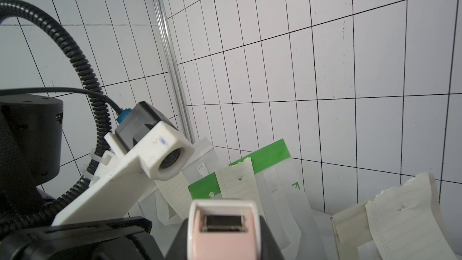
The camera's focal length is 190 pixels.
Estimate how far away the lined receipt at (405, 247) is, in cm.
20.2
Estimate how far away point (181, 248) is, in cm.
7.3
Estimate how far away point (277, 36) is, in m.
0.493
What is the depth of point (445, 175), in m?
0.366
